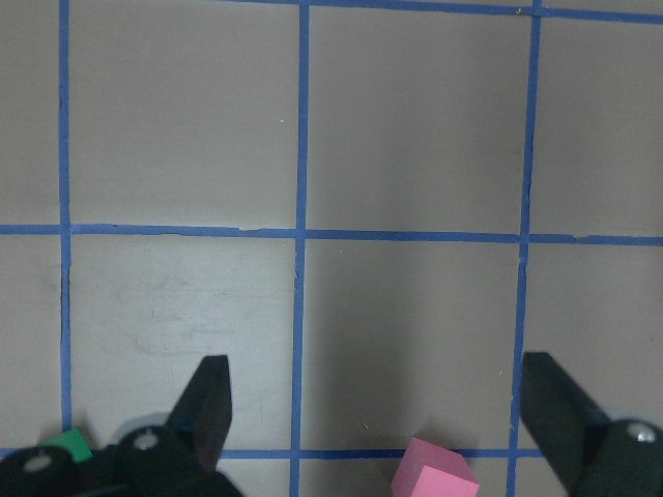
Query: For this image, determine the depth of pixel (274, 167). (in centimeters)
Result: Maybe 49.8 cm.
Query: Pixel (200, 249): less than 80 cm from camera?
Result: Yes
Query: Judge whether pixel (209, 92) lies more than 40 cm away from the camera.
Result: Yes
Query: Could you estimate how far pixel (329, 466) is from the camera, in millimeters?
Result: Roughly 522 mm from the viewpoint.
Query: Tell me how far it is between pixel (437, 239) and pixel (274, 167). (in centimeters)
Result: Straight line: 18.7 cm.
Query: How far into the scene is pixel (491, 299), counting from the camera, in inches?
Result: 20.5 in.
